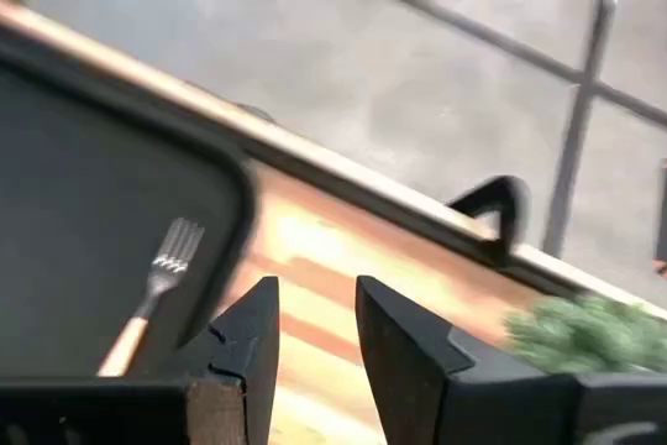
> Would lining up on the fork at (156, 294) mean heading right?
no
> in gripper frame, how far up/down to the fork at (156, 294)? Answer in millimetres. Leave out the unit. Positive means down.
127
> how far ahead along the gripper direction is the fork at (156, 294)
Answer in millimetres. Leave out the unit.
212
